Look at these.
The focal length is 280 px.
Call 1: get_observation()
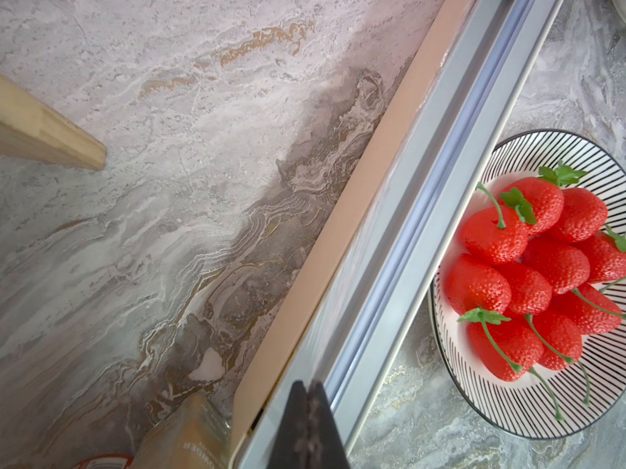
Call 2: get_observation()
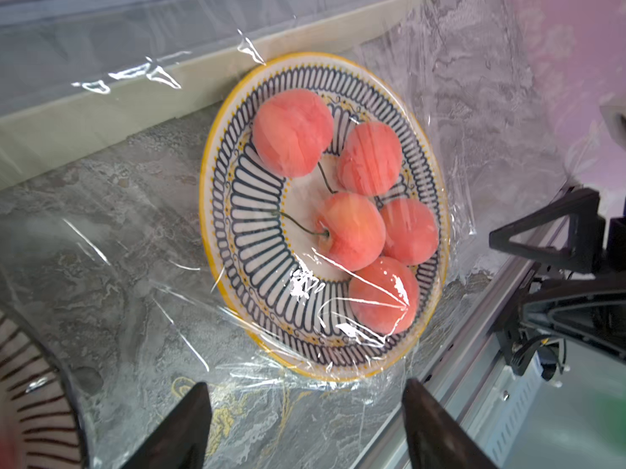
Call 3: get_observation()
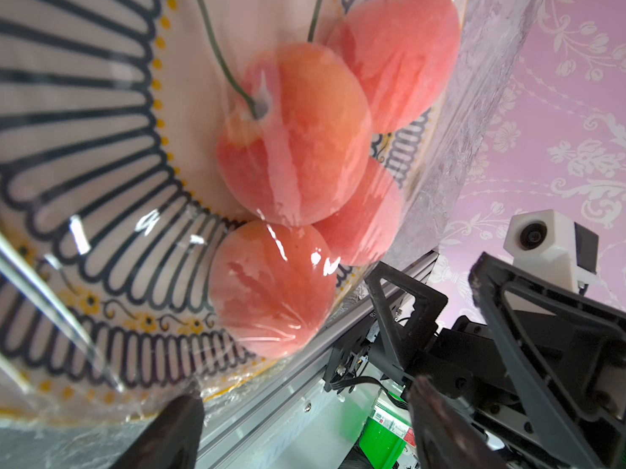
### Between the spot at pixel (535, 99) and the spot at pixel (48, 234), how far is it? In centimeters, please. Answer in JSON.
{"estimate_cm": 67.1}

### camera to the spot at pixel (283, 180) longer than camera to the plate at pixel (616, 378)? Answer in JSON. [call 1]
{"estimate": false}

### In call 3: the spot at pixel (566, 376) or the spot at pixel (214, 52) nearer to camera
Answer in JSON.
{"estimate": "spot at pixel (214, 52)"}

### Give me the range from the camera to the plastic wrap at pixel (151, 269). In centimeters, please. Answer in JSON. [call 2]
{"estimate_cm": 15.9}

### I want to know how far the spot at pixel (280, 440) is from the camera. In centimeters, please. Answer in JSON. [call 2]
{"estimate_cm": 19.0}

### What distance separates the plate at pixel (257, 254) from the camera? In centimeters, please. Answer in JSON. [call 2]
{"estimate_cm": 18.3}

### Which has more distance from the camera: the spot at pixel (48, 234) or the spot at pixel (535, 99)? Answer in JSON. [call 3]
{"estimate": "spot at pixel (535, 99)"}

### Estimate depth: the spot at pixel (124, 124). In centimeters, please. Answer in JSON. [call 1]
{"estimate_cm": 16.8}

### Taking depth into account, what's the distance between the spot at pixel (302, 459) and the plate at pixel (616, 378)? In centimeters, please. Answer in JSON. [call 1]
{"estimate_cm": 29.0}

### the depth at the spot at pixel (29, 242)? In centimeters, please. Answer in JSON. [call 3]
{"estimate_cm": 6.2}

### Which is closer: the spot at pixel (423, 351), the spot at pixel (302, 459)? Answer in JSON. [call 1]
{"estimate": "spot at pixel (302, 459)"}

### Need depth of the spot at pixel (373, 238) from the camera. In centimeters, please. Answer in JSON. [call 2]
{"estimate_cm": 18.5}

